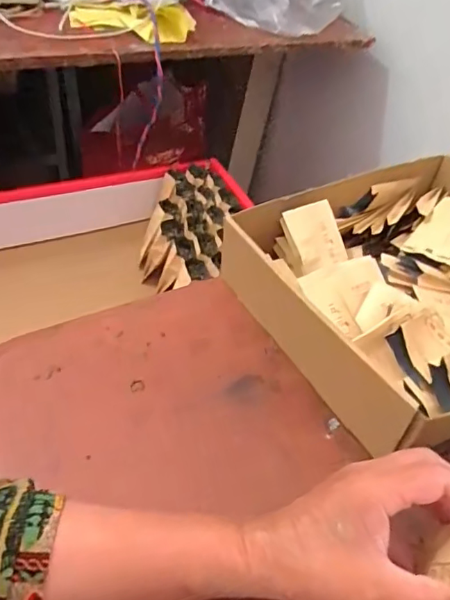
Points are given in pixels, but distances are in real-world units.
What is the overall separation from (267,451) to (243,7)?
0.702 meters

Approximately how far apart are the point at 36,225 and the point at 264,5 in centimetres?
48.6

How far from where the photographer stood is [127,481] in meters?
0.426

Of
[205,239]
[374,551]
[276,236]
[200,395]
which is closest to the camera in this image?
[374,551]

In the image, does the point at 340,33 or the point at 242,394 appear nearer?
the point at 242,394

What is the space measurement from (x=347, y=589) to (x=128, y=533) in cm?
12.8

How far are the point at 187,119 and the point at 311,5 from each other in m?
0.320

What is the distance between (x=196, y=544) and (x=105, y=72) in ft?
2.237

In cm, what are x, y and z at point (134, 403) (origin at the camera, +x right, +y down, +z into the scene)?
(-7.9, 9.0, 45.4)

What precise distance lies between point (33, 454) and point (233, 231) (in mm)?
267

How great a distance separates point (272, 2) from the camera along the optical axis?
30.29 inches

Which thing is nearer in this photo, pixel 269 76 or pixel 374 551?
pixel 374 551

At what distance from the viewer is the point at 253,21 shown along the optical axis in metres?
0.801

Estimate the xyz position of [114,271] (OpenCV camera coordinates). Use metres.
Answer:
(-0.166, -0.043, 0.779)

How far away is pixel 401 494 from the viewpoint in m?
0.294

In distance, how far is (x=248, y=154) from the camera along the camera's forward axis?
1394 millimetres

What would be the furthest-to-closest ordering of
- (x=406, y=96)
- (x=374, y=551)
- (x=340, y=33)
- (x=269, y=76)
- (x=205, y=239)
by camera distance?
(x=269, y=76) → (x=406, y=96) → (x=340, y=33) → (x=205, y=239) → (x=374, y=551)

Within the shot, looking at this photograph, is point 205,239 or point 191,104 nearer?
point 205,239

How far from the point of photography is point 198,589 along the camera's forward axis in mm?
304

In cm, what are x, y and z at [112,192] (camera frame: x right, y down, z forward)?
(-17.8, -17.0, 81.2)

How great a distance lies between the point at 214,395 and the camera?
468 millimetres

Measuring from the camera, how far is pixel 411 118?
1.024 metres

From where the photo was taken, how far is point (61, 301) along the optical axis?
776mm
